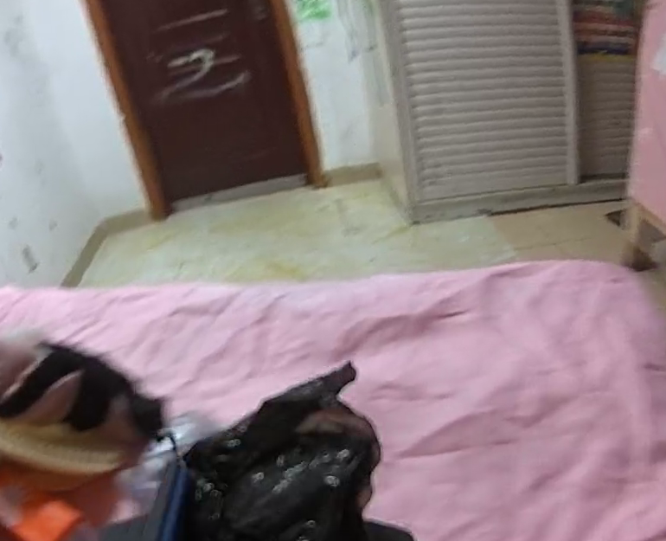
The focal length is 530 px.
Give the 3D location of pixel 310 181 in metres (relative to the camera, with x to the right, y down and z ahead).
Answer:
(-0.109, -0.454, 2.690)

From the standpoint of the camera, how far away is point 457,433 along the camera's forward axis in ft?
0.73

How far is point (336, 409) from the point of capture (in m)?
0.11

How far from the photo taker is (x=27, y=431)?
204mm

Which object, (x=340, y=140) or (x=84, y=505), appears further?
(x=340, y=140)

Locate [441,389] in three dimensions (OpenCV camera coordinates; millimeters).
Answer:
(53, 55, 248)

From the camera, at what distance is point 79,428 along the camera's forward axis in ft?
0.74

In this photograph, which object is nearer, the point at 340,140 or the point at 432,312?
the point at 432,312

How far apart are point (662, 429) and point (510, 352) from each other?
0.09 metres

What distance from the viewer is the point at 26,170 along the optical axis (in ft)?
6.29

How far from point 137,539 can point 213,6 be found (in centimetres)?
258.6

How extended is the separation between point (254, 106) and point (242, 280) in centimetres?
100.2

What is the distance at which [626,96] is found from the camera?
2005mm

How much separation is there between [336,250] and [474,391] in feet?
6.00

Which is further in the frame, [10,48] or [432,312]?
[10,48]

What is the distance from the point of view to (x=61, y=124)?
92.46 inches

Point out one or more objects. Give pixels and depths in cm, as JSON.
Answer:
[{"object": "brush", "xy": [48, 446], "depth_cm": 20.3}, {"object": "crumpled black plastic bag", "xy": [272, 524], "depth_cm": 8.5}, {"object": "orange packet", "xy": [37, 513], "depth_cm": 18.3}]

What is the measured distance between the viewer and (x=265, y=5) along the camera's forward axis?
2.28 meters
